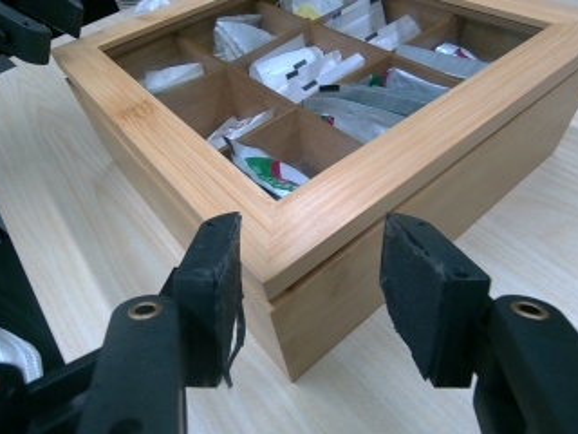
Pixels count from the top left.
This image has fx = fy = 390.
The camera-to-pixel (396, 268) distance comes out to 91 millimeters.
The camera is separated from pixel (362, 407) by 177 millimeters.
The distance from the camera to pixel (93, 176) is 302 millimeters.
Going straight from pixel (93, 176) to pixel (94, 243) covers 71 millimeters.
